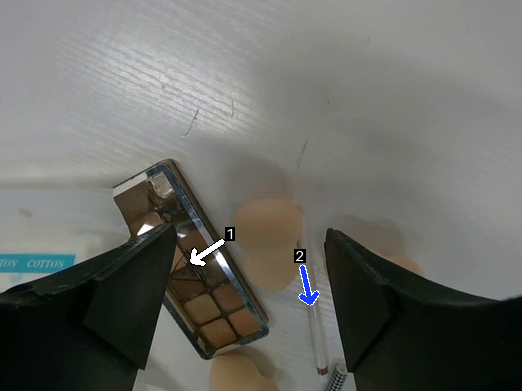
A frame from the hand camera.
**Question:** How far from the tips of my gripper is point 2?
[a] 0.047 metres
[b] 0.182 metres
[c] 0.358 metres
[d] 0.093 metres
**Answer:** [d] 0.093 metres

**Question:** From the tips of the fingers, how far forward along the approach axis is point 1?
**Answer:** 0.015 metres.

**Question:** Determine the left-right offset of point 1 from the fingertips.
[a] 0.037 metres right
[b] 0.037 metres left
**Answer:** [b] 0.037 metres left

